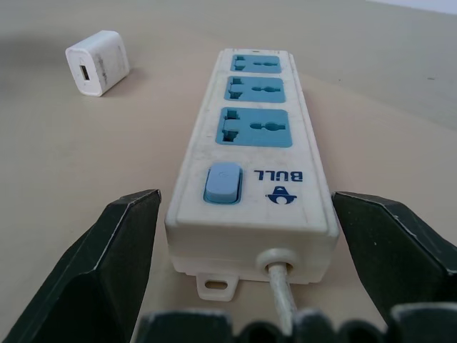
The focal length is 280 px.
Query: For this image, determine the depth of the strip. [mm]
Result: 107
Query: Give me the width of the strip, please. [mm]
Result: 56
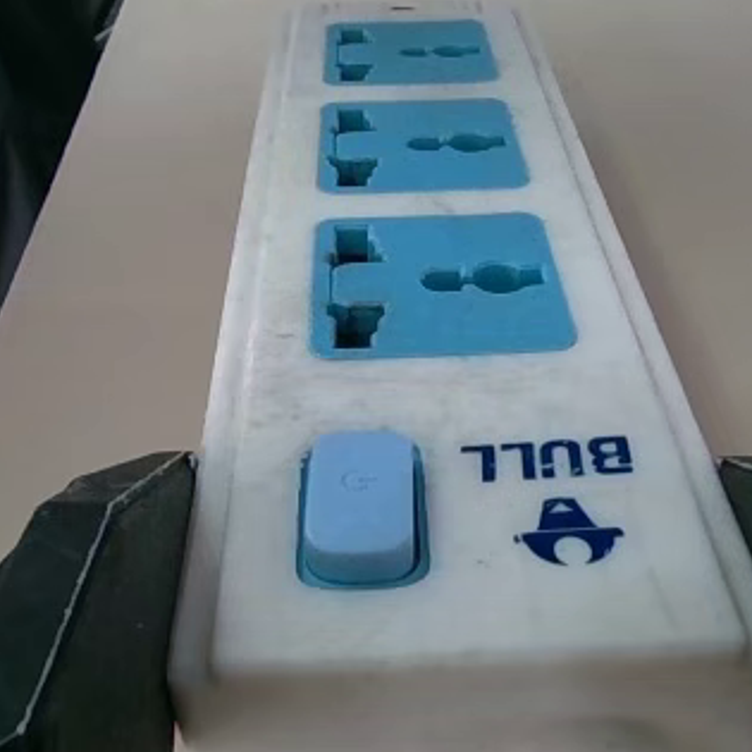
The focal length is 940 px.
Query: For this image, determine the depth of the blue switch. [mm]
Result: 90
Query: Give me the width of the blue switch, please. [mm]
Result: 12
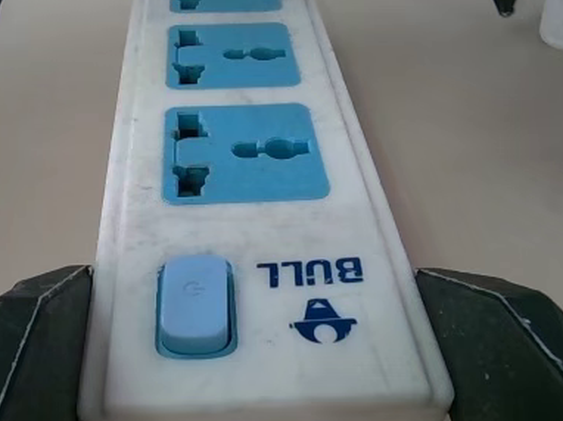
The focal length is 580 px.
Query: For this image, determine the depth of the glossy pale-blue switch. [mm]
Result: 89
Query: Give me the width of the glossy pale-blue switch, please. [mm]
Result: 12
